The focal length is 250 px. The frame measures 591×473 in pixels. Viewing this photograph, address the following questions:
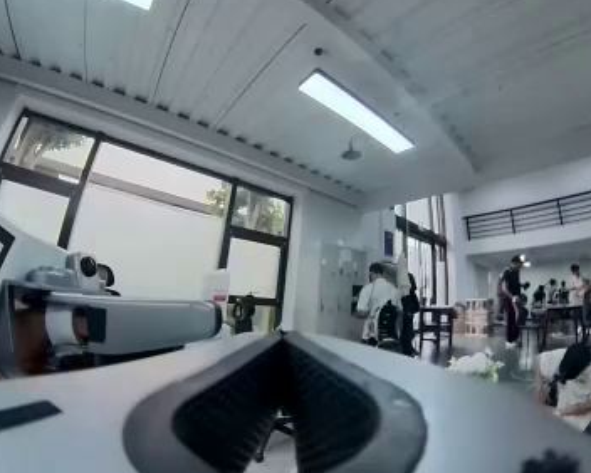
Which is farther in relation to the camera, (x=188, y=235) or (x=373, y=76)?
(x=188, y=235)

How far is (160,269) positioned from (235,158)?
1539 millimetres

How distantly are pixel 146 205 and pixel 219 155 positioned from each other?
1001 millimetres

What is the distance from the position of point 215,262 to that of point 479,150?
132.95 inches

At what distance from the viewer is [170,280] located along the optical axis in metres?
2.655

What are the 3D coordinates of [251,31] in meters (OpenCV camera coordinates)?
(-0.297, -1.395, 1.380)

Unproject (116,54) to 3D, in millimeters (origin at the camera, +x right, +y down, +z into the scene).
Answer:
(-1489, -1478, 1497)

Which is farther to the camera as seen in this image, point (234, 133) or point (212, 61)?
point (234, 133)

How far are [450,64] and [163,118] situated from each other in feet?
8.832

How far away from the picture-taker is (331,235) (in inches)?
146.88

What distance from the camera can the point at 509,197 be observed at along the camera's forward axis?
15.997 feet

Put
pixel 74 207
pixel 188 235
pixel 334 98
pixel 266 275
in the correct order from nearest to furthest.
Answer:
pixel 334 98 → pixel 74 207 → pixel 188 235 → pixel 266 275

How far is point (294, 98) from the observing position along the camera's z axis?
203.7 cm

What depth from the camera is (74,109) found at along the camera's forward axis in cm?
181.5

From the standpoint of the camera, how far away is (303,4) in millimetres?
1069

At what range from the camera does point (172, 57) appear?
159.8 centimetres

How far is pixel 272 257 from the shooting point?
3.430 m

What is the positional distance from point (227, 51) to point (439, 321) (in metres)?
4.766

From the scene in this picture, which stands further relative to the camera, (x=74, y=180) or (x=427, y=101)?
(x=74, y=180)

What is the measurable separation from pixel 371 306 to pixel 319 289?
0.622 m

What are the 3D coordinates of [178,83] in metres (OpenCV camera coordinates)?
(-1.044, -1.355, 1.878)

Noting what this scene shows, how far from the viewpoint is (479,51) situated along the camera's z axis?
4.237ft

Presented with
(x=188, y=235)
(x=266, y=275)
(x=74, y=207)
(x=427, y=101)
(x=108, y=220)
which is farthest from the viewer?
(x=266, y=275)
